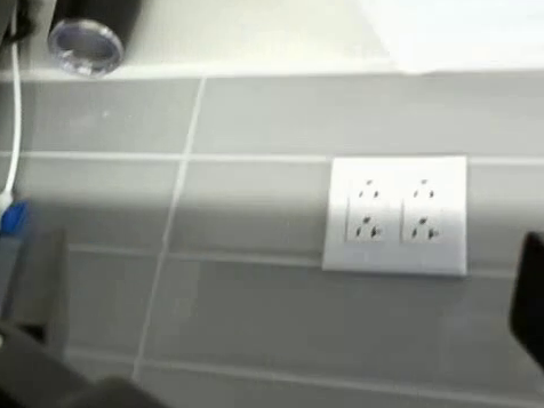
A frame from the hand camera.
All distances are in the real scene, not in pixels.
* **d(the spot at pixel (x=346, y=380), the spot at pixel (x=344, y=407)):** 0.02 m
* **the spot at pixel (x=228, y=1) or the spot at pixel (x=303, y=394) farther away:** the spot at pixel (x=228, y=1)
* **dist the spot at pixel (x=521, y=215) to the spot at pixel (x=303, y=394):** 0.24 m
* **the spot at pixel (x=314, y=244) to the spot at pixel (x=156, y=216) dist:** 0.16 m
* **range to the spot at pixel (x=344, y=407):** 0.71 m
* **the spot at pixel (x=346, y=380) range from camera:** 0.72 m
